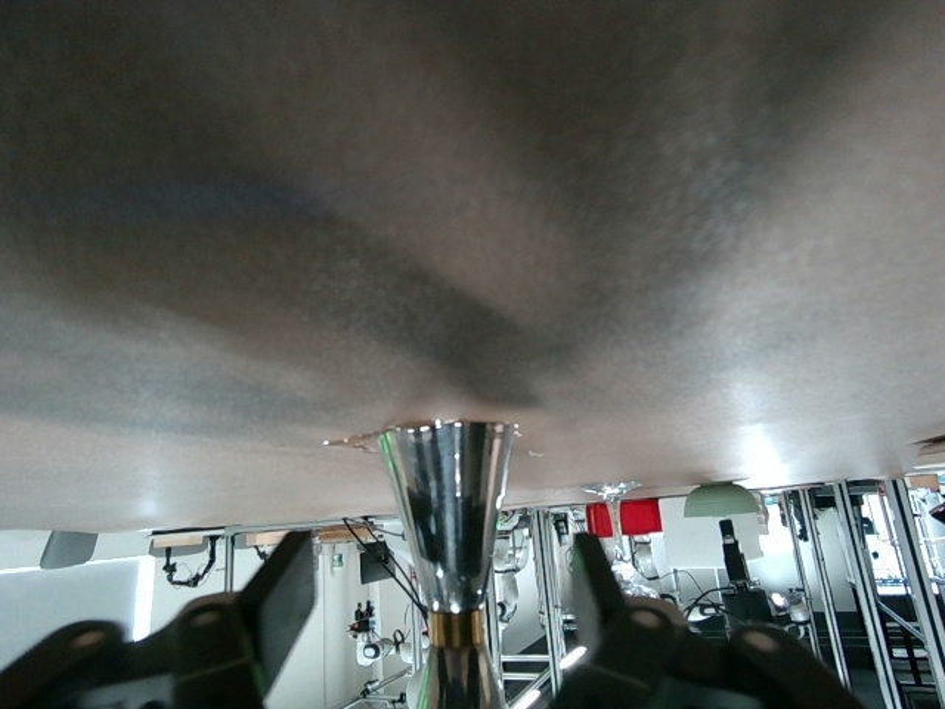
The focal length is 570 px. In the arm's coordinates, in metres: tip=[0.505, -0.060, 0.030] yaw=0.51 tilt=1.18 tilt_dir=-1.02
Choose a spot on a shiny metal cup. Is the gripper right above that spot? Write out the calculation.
Shiny metal cup: pixel (448, 511)
Where the gripper would land: (431, 444)
Error right in the image ≈ 0.004 m
Error up in the image ≈ 0.022 m (as if seen from straight overhead; perspective puts the point's pixel below the landing spot)
Image right, in the arm's axes = (cos(yaw), sin(yaw)) = (cos(0.51), sin(0.51)) = (0.873, 0.488)
Image up, in the arm's axes = (-sin(yaw), cos(yaw)) = (-0.488, 0.873)
Move = error right × image right + error up × image up = 0.004 × (0.873, 0.488) + 0.022 × (-0.488, 0.873) = (-0.007, 0.021) m
New position = tip + move = (0.505, -0.060) + (-0.007, 0.021) = (0.498, -0.039) m
Distance to move = √((-0.007)² + 0.021²) = 0.022 m
Lined up (within 0.02 m)? 0.022 ≥ 0.02, so no
